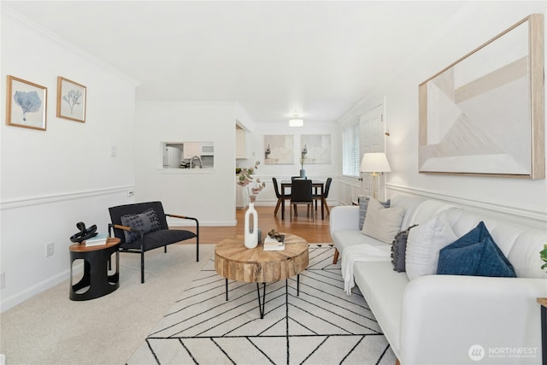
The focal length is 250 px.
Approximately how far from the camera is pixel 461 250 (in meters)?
1.33

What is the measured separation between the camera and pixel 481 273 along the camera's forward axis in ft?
3.99

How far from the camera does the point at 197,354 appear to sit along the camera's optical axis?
152 centimetres

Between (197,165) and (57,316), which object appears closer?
(57,316)

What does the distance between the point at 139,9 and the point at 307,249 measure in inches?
96.1

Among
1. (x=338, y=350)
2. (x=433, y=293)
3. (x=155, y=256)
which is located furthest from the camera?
(x=155, y=256)

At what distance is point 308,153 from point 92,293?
6.15 metres

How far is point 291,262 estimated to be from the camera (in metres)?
1.92

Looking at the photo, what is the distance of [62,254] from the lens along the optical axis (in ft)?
8.52

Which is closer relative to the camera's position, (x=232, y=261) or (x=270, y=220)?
(x=232, y=261)

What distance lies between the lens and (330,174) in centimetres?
745

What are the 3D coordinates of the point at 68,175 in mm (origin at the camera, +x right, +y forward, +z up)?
(-2187, 2678, 73)

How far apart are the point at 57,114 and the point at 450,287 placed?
3470 mm

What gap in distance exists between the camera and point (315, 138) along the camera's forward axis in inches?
294

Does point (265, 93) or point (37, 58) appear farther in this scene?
point (265, 93)

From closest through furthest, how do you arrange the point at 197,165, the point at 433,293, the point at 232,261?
1. the point at 433,293
2. the point at 232,261
3. the point at 197,165

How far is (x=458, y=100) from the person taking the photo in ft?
6.73

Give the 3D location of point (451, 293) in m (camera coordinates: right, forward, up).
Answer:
(0.73, 1.03, -0.45)

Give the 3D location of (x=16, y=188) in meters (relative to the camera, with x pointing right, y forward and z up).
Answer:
(-2.21, 2.15, -0.05)

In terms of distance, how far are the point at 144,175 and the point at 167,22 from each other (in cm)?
354

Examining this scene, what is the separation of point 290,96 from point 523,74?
11.4 feet

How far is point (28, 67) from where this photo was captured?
2.26m

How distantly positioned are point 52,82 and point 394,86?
3984 millimetres
